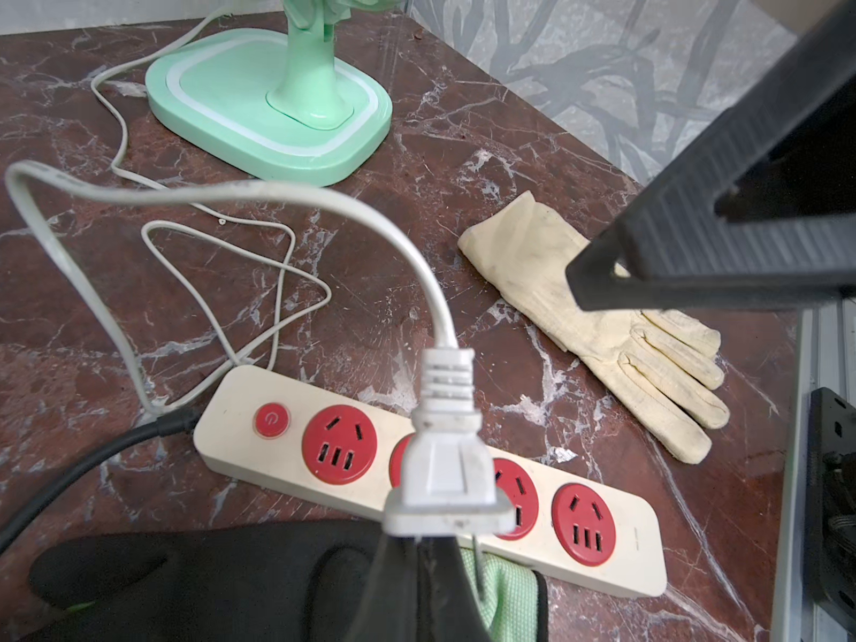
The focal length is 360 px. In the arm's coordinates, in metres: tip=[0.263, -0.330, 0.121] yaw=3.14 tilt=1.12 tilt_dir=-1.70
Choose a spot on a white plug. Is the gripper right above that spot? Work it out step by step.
White plug: pixel (446, 498)
Spot straight below the gripper: (418, 523)
Gap right in the image ≈ -0.001 m
Gap up in the image ≈ -0.001 m
Image right, in the arm's axes = (cos(yaw), sin(yaw)) = (cos(3.14), sin(3.14)) = (-1.000, 0.002)
Image up, in the arm's axes = (-sin(yaw), cos(yaw)) = (-0.002, -1.000)
Move = gap right × image right + gap up × image up = -0.001 × (-1.000, 0.002) + (-0.001) × (-0.002, -1.000) = (0.001, 0.001) m
New position = tip + move = (0.263, -0.330) + (0.001, 0.001) = (0.264, -0.329) m
Length of the move = √(0.001² + 0.001²) = 0.001 m
Lined up (within 0.02 m)? 0.001 < 0.02, so yes
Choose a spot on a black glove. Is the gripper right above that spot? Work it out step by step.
Black glove: pixel (268, 580)
Spot straight below the gripper: (418, 523)
Gap right in the image ≈ -0.042 m
Gap up in the image ≈ -0.009 m
Image right, in the arm's axes = (cos(yaw), sin(yaw)) = (cos(3.14), sin(3.14)) = (-1.000, 0.002)
Image up, in the arm's axes = (-sin(yaw), cos(yaw)) = (-0.002, -1.000)
Move = gap right × image right + gap up × image up = -0.042 × (-1.000, 0.002) + (-0.009) × (-0.002, -1.000) = (0.042, 0.009) m
New position = tip + move = (0.263, -0.330) + (0.042, 0.009) = (0.305, -0.321) m
Length of the move = √(0.042² + 0.009²) = 0.043 m
Lined up (within 0.02 m)? 0.043 ≥ 0.02, so no
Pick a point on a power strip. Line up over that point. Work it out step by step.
Power strip: pixel (261, 411)
Spot straight below the gripper: (418, 523)
Gap right in the image ≈ -0.059 m
Gap up in the image ≈ 0.056 m
Image right, in the arm's axes = (cos(yaw), sin(yaw)) = (cos(3.14), sin(3.14)) = (-1.000, 0.002)
Image up, in the arm's axes = (-sin(yaw), cos(yaw)) = (-0.002, -1.000)
Move = gap right × image right + gap up × image up = -0.059 × (-1.000, 0.002) + 0.056 × (-0.002, -1.000) = (0.059, -0.056) m
New position = tip + move = (0.263, -0.330) + (0.059, -0.056) = (0.322, -0.386) m
Length of the move = √(0.059² + (-0.056)²) = 0.081 m
Lined up before the move (within 0.02 m)? 0.081 ≥ 0.02, so no
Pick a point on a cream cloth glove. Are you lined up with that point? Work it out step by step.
Cream cloth glove: pixel (647, 351)
Spot straight below the gripper: (418, 523)
Gap right in the image ≈ 0.225 m
Gap up in the image ≈ 0.143 m
Image right, in the arm's axes = (cos(yaw), sin(yaw)) = (cos(3.14), sin(3.14)) = (-1.000, 0.002)
Image up, in the arm's axes = (-sin(yaw), cos(yaw)) = (-0.002, -1.000)
Move = gap right × image right + gap up × image up = 0.225 × (-1.000, 0.002) + 0.143 × (-0.002, -1.000) = (-0.225, -0.143) m
New position = tip + move = (0.263, -0.330) + (-0.225, -0.143) = (0.038, -0.473) m
Length of the move = √((-0.225)² + (-0.143)²) = 0.267 m
Lined up (within 0.02 m)? 0.267 ≥ 0.02, so no
